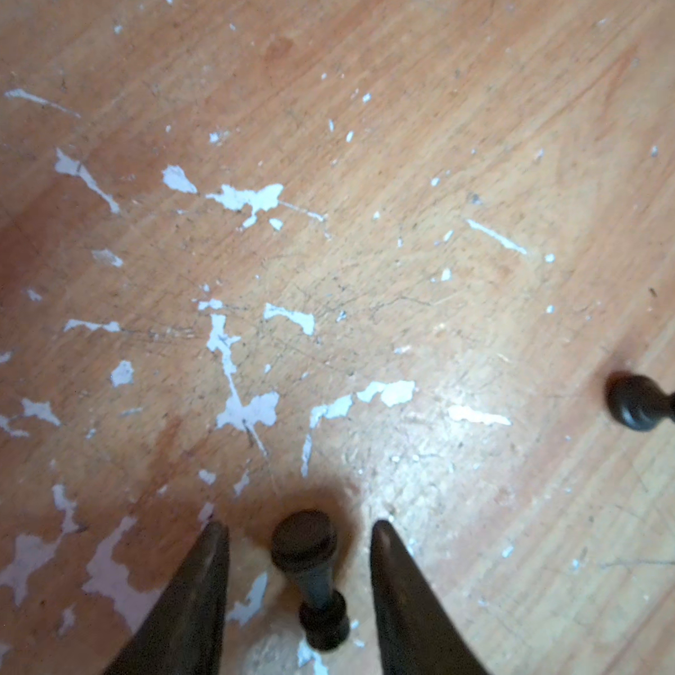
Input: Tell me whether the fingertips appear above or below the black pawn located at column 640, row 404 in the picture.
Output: In the picture, the fingertips are below the black pawn located at column 640, row 404.
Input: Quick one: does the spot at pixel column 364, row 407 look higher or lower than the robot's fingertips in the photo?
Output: In the photo, the spot at pixel column 364, row 407 appears higher than the robot's fingertips.
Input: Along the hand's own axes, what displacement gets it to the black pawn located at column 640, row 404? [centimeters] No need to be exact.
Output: Roughly 10 cm to the right, 2 cm up and 3 cm forward.
